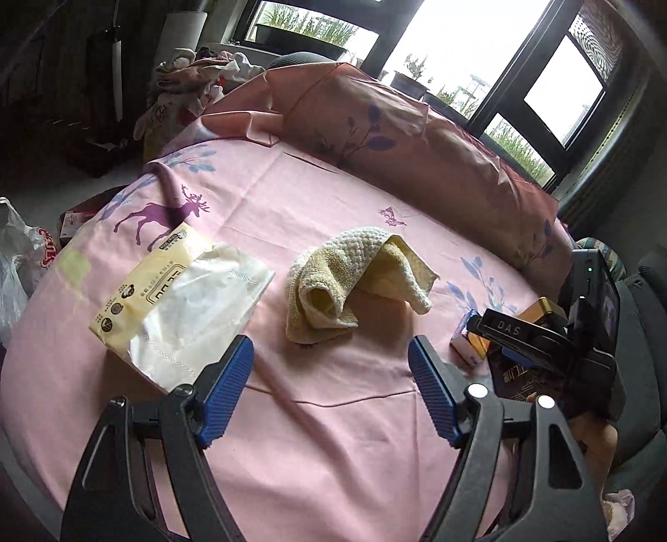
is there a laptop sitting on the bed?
no, there isn't one
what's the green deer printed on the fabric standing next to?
the deer is actually purple, and it's by the yellow and white packet.
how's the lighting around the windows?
the windows are very bright and blown out, while the room around them is pretty dark.
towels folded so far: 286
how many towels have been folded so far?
286 towels
How far off is the surface at (260,226) from the pink sheet at pixel (334,417)?
21.8 cm
